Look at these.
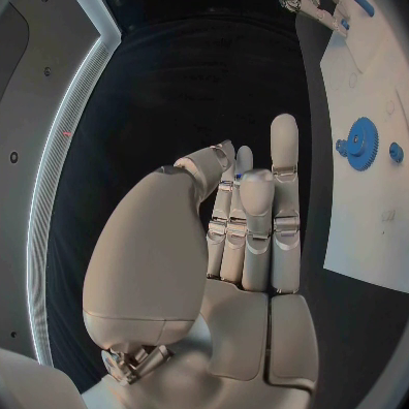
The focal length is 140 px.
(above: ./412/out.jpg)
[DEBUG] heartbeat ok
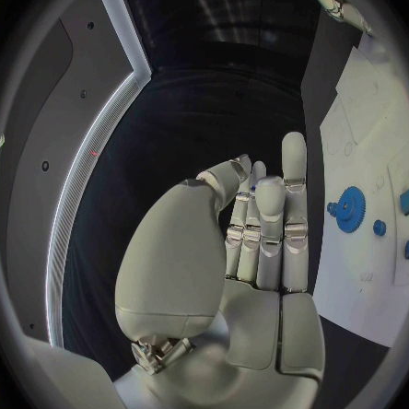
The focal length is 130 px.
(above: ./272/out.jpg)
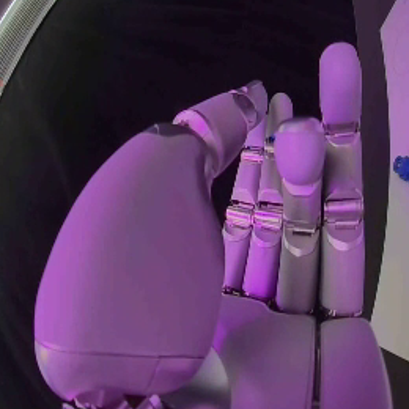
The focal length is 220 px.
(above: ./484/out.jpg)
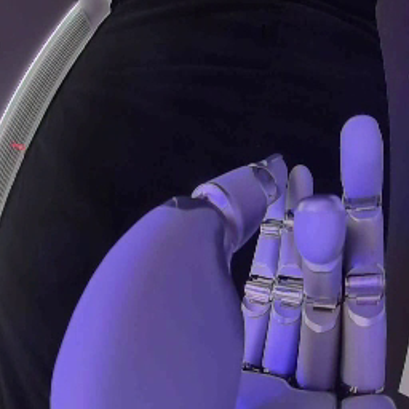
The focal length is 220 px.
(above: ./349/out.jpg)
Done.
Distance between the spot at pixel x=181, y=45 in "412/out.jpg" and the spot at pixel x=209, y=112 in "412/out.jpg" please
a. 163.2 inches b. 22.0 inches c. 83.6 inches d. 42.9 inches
b
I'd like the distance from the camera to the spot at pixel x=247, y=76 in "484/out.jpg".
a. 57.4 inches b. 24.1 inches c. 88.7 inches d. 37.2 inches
b
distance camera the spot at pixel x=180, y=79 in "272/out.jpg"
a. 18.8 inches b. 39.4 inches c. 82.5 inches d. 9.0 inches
b
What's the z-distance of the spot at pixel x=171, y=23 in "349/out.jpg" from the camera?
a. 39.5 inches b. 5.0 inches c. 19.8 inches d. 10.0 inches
a
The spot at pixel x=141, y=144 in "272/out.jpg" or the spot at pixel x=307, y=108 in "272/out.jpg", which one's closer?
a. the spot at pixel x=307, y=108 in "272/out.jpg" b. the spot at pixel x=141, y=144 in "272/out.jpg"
a
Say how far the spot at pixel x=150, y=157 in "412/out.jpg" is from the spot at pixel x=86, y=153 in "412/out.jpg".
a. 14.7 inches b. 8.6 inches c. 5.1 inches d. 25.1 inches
d
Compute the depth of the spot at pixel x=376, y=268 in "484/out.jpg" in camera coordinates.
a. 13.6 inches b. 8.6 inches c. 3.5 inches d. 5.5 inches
b
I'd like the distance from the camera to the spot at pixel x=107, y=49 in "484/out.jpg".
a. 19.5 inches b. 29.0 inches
b
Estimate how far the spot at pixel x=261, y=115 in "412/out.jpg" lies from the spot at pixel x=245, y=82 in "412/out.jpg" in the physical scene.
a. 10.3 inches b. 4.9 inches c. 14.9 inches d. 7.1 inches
d
